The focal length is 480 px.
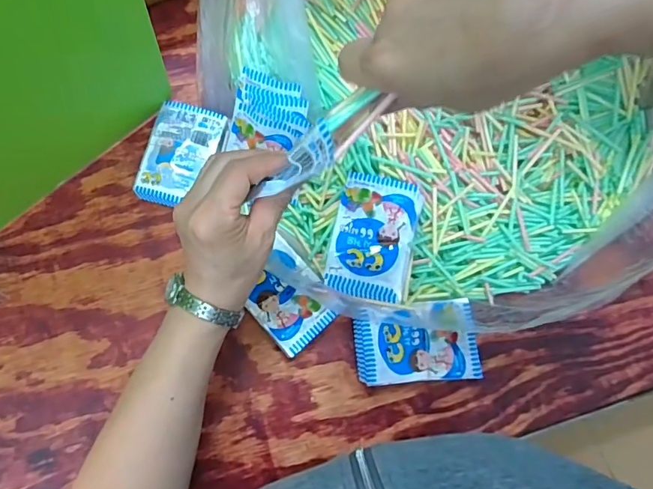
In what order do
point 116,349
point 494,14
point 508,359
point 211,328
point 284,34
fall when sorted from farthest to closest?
point 508,359
point 116,349
point 284,34
point 211,328
point 494,14

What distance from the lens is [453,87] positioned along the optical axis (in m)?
0.202

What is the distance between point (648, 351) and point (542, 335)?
0.106m

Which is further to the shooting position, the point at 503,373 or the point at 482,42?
the point at 503,373

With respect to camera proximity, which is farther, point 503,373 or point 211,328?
point 503,373

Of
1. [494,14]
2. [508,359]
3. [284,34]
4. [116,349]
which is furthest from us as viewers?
[508,359]

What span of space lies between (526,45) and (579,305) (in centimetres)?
32.8

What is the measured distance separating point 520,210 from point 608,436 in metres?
0.613

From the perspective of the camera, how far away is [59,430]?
43.8 centimetres

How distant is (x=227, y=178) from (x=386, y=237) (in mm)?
214

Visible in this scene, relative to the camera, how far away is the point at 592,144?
512 mm

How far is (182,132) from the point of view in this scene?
0.479 meters

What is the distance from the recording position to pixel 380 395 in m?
0.488

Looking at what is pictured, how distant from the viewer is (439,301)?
48.4 centimetres

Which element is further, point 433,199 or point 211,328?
point 433,199

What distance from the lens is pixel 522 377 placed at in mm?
511

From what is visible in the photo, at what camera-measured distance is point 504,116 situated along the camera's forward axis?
1.641 feet

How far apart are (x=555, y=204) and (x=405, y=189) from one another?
0.154 m

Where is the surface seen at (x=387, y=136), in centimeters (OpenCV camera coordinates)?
(5.6, -10.6, 48.0)

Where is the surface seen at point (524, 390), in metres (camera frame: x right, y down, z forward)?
(0.182, 0.136, 0.510)

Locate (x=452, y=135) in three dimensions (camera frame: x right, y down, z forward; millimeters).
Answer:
(116, -107, 484)

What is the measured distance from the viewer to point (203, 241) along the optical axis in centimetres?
29.6

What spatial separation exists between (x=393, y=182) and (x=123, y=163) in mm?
281
